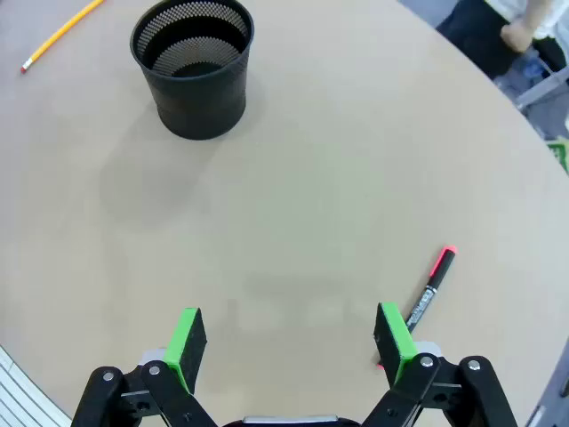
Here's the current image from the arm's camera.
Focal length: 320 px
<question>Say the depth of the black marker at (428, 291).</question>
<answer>Around 10.8 inches.</answer>
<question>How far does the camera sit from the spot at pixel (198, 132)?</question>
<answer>Around 10.1 inches.</answer>
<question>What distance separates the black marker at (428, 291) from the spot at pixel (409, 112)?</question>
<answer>Around 7.2 inches.</answer>
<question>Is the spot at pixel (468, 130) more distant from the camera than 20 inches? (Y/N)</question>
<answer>N.</answer>
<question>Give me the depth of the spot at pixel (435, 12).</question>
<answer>Around 60.6 inches.</answer>
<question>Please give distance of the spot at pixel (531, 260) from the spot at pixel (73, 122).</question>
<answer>Around 20.8 inches.</answer>
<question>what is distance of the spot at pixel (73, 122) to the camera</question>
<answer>Around 10.0 inches.</answer>
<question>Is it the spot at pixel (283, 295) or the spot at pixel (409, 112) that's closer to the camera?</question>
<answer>The spot at pixel (283, 295).</answer>
